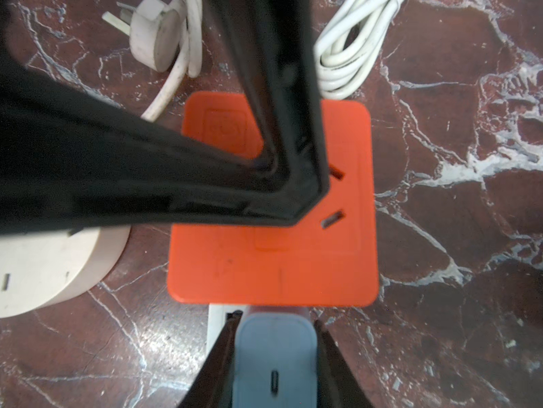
<question>How far into the scene is pixel (530, 285), counting from the camera?</question>
<answer>roughly 0.157 metres</answer>
<question>How far into the scene is pixel (178, 256), counting from the camera?</question>
<answer>roughly 0.062 metres</answer>
<question>How far into the scene is pixel (417, 240), counting from the camera?</question>
<answer>roughly 0.159 metres</answer>
<question>How far into the scene is pixel (461, 317), counting from the camera?</question>
<answer>roughly 0.153 metres</answer>
<question>How far into the scene is pixel (509, 70), counting from the camera?</question>
<answer>roughly 0.177 metres</answer>
<question>How far into the scene is pixel (372, 117), counting from the camera?</question>
<answer>roughly 0.168 metres</answer>
<question>In this image, is pixel (528, 261) over 0.3 metres away from the camera? True or false?</question>
<answer>false</answer>
